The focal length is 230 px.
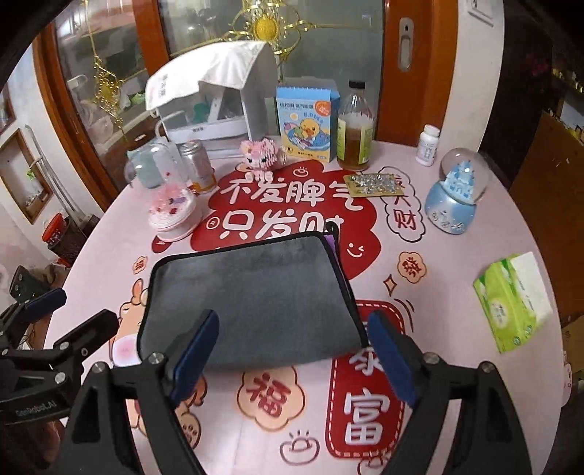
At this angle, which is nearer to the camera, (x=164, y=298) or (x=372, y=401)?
(x=372, y=401)

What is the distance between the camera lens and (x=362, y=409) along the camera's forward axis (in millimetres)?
204

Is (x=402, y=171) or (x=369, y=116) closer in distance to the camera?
(x=369, y=116)

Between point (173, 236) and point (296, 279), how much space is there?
0.789ft

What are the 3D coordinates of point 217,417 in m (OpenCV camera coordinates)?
(-0.092, 0.202, 0.206)

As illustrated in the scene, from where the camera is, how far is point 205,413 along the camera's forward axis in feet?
0.682

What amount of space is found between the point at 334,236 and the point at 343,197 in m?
0.104

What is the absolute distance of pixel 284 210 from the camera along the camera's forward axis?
1.306ft

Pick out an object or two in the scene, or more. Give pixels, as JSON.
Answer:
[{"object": "green tissue pack", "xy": [515, 299]}]

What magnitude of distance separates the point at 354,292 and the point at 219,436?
26.3 cm

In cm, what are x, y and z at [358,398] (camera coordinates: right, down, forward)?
(7.7, 17.3, 21.3)

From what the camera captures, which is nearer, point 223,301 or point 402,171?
point 223,301

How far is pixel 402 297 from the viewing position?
0.932ft

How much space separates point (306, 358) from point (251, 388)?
0.079 meters

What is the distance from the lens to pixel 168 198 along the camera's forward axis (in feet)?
1.118

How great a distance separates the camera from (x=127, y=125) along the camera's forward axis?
1.066 m

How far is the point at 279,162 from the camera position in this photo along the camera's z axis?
452mm

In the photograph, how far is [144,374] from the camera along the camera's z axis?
0.063 metres
